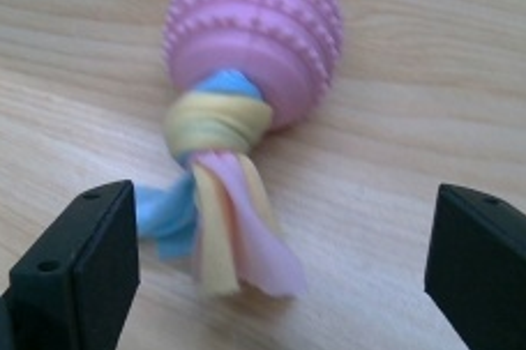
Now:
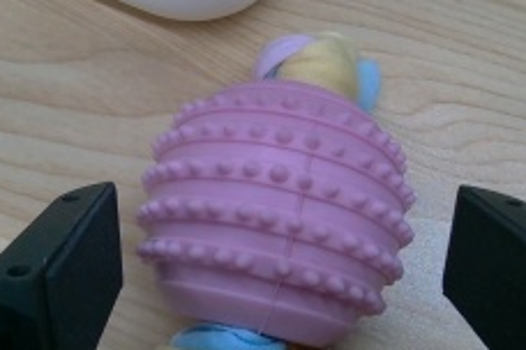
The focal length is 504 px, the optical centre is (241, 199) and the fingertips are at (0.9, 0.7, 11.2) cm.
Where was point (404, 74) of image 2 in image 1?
out of view
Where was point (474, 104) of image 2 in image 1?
[403, 14]
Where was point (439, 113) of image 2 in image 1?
[377, 19]
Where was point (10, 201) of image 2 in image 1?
[67, 75]
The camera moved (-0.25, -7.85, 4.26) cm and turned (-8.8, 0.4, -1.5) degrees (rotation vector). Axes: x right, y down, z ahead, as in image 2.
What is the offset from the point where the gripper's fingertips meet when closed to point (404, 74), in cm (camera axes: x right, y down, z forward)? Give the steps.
In image 1: out of view, so can't triangulate
Estimated depth ≈ 15.6 cm
Right of the camera = (x - centre x) * depth / focal length = (404 - 241) * 15.6 / 504 = 5.0 cm
Down from the camera = (y - centre y) * depth / focal length = (74 - 199) * 15.6 / 504 = -3.9 cm
Offset = (right, down, depth) - fingertips = (5.0, -3.9, 15.6) - (0.9, 0.7, 11.2) = (4.1, -4.6, 4.4) cm
Is that point where the fingertips would close? no
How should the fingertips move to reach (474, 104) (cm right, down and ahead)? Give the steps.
In image 1: (403, 14)
Lens distortion: small
Without the rotation = (403, 14) rotated by (8.8, -0.4, 1.5) degrees = (417, -75)
Shift in y = -75 - 104 = -179 px
Pixels from centre = -75 - 199 = -274 px
Depth = (focal length * move down - pixels from centre * move ahead) / shift = (504 * (-7.85) - (-274) * 4.26) / (-179) = (-3956.4 - (-1167.24)) / (-179) = -2789.16 / (-179) = 15.6 cm
Right of the camera = (x - centre x) * depth / focal length = (474 - 241) * 15.6 / 504 = 7.2 cm
Down from the camera = (y - centre y) * depth / focal length = (104 - 199) * 15.6 / 504 = -2.9 cm
Offset = (right, down, depth) - fingertips = (7.2, -2.9, 15.6) - (0.9, 0.7, 11.2) = (6.3, -3.6, 4.4) cm
Is that point where the fingertips would close? no
